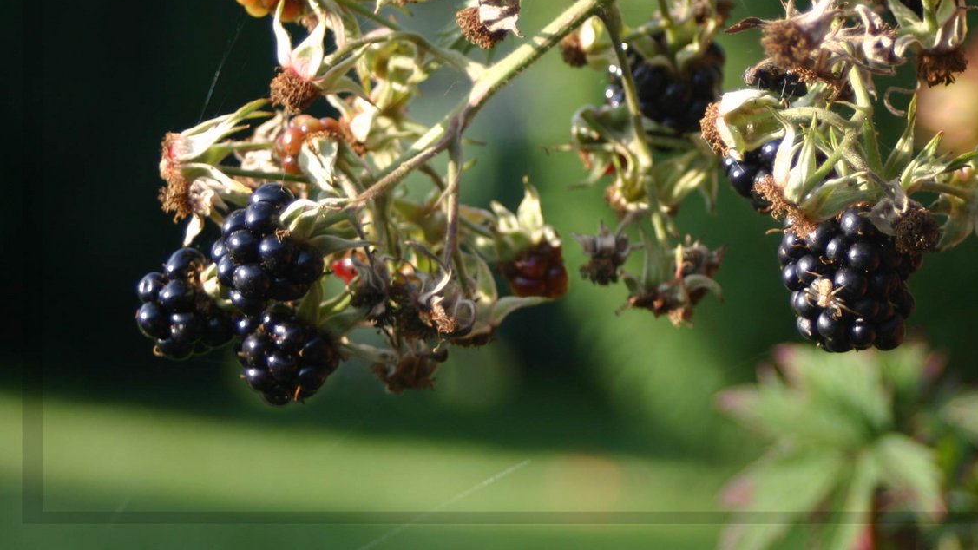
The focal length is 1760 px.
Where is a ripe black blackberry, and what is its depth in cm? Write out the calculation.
Location: (848, 284)
Opposite edges: (790, 231), (895, 345)
Apparent span = sqrt((895 - 790)**2 + (345 - 231)**2) = 155 px
Actual span ~ 2.1 cm
Depth = focal length * actual span / apparent span = 1760 * 2.1 / 155 = 23.8 cm
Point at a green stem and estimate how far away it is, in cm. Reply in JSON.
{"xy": [515, 67], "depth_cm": 25.3}
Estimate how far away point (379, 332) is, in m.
0.261
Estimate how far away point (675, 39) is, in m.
0.290
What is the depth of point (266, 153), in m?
0.269
